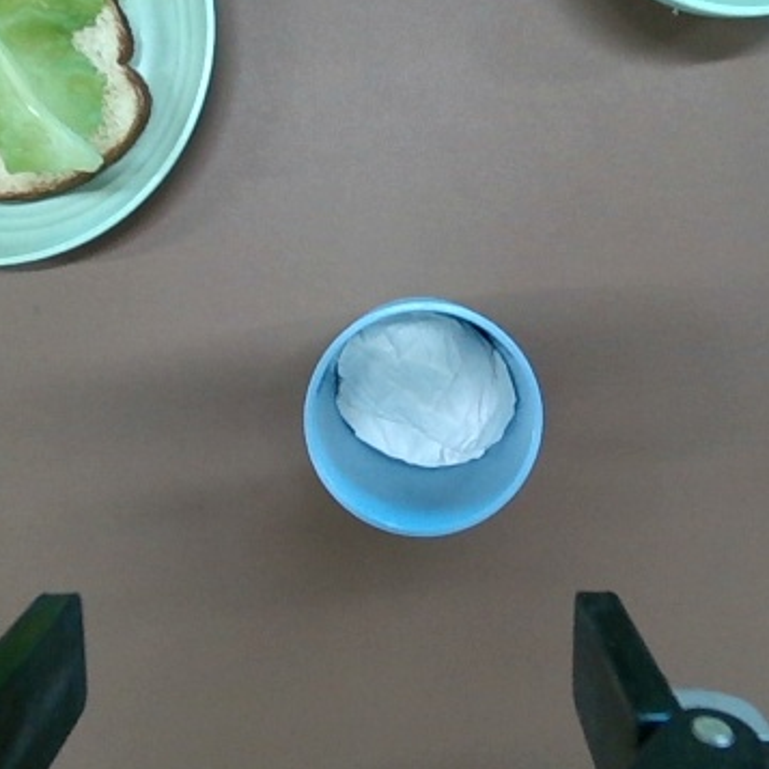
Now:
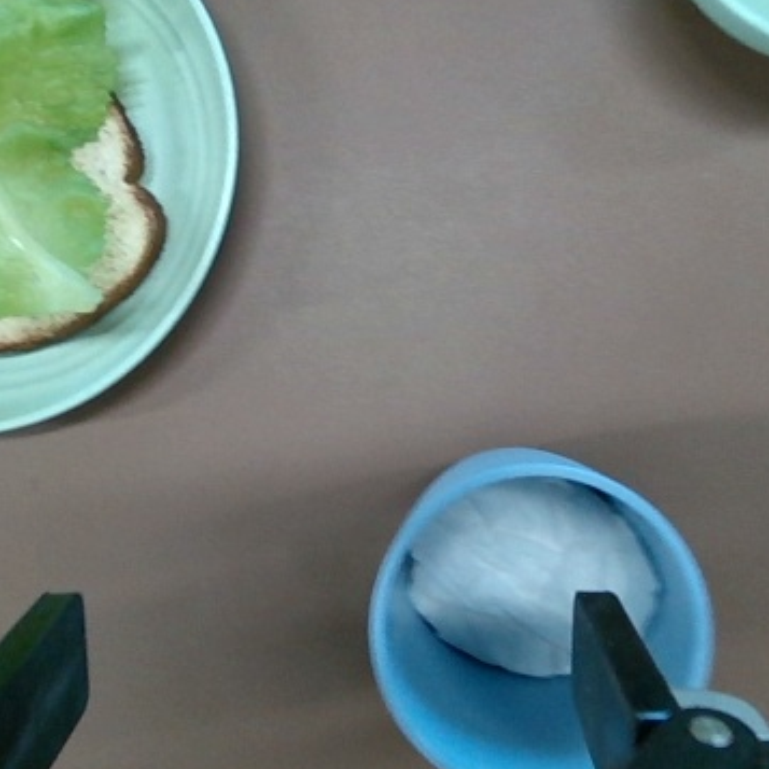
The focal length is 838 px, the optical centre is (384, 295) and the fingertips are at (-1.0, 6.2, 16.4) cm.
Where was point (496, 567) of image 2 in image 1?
[402, 385]
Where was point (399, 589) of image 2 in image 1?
[328, 396]
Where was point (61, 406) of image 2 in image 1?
[60, 247]
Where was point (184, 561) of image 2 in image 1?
[159, 378]
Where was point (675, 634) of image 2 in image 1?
[521, 433]
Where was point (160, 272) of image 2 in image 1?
[144, 142]
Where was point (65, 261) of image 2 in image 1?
[72, 128]
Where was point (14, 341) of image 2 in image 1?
[21, 191]
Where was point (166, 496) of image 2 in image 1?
[146, 326]
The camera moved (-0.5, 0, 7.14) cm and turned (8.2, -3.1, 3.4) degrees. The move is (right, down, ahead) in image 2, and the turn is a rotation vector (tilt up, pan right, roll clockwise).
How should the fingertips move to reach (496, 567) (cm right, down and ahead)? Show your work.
Same point in image 1: (402, 385)
Lens distortion: small
With the camera's turn undone = (402, 385) rotated by (-8.2, 3.1, -3.4) degrees = (458, 507)
Parallax in y = 507 - 567 = -60 px
Pixels from centre = 507 - 295 = 212 px
Depth = (focal length × move down - pixels from centre × move ahead) / parallax = (838 × 0 - 212 × 7.14) / (-60) = (0 - 1513.68) / (-60) = -1513.68 / (-60) = 25.2 cm
Right of the camera = (x - centre x) × depth / focal length = (496 - 384) × 25.2 / 838 = 3.4 cm
Down from the camera = (y - centre y) × depth / focal length = (567 - 295) × 25.2 / 838 = 8.2 cm
Offset = (right, down, depth) - fingertips = (3.4, 8.2, 25.2) - (-1.0, 6.2, 16.4) = (4.4, 2.0, 8.8) cm
If I closed now, would that point be between the fingertips? no
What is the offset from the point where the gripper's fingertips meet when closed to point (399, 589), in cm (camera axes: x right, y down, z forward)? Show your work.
Same point in image 1: (328, 396)
Lens distortion: small
With the camera's turn undone = (328, 396) rotated by (-8.2, 3.1, -3.4) degrees = (382, 522)
Parallax in y = 522 - 589 = -67 px
Pixels from centre = 522 - 295 = 227 px
Depth = (focal length × move down - pixels from centre × move ahead) / parallax = (838 × 0 - 227 × 7.14) / (-67) = (0 - 1620.78) / (-67) = -1620.78 / (-67) = 24.2 cm
Right of the camera = (x - centre x) × depth / focal length = (399 - 384) × 24.2 / 838 = 0.4 cm
Down from the camera = (y - centre y) × depth / focal length = (589 - 295) × 24.2 / 838 = 8.5 cm
Offset = (right, down, depth) - fingertips = (0.4, 8.5, 24.2) - (-1.0, 6.2, 16.4) = (1.4, 2.3, 7.8) cm
If I closed now, would that point be between the fingertips? no
